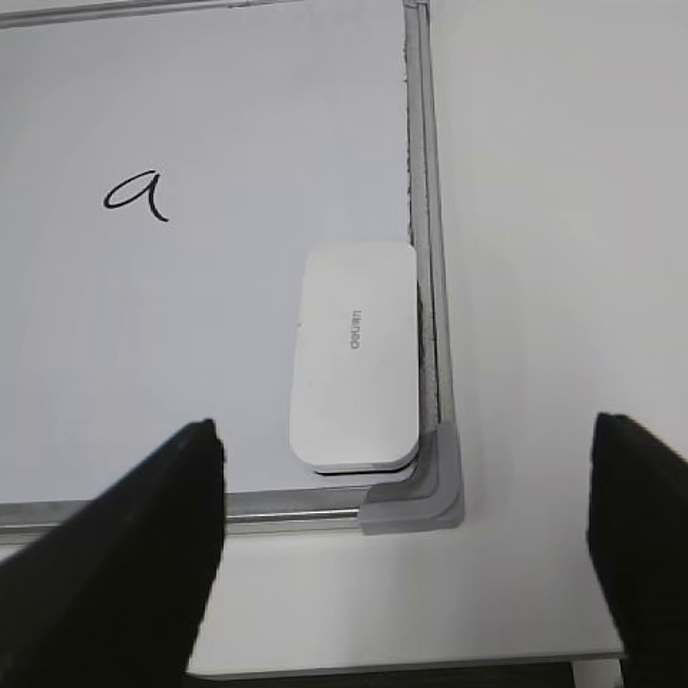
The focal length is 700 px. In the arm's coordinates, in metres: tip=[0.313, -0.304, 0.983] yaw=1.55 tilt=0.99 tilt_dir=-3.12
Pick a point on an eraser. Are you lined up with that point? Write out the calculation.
Eraser: at (357, 356)
Going straight down, the gripper lands at: (428, 642)
Gap right in the picture ≈ -0.031 m
Gap up in the picture ≈ 0.128 m
Picture right, in the arm's axes = (cos(yaw), sin(yaw)) = (cos(1.55), sin(1.55)) = (0.021, 1.000)
Picture up, in the arm's axes = (-sin(yaw), cos(yaw)) = (-1.000, 0.021)
Move = gap right × picture right + gap up × picture up = -0.031 × (0.021, 1.000) + 0.128 × (-1.000, 0.021) = (-0.129, -0.028) m
Target = tip + move = (0.313, -0.304) + (-0.129, -0.028) = (0.184, -0.332) m
Length of the move = √((-0.129)² + (-0.028)²) = 0.132 m
Lined up (within 0.02 m)? 0.132 ≥ 0.02, so no
